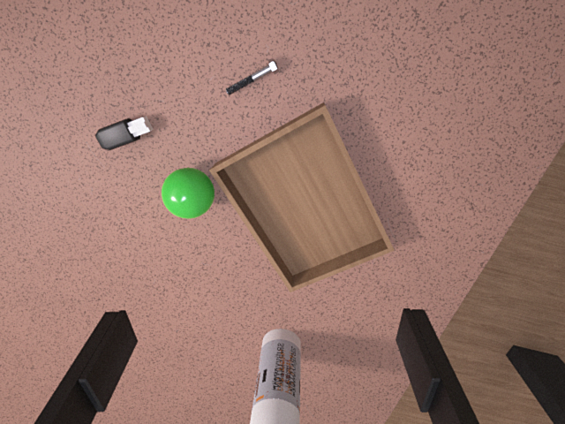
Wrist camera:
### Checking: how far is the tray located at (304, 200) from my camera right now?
11.0 in

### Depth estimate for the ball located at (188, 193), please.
9.6 in

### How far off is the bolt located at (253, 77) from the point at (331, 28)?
2.6 in

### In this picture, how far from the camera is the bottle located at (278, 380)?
11.5 in

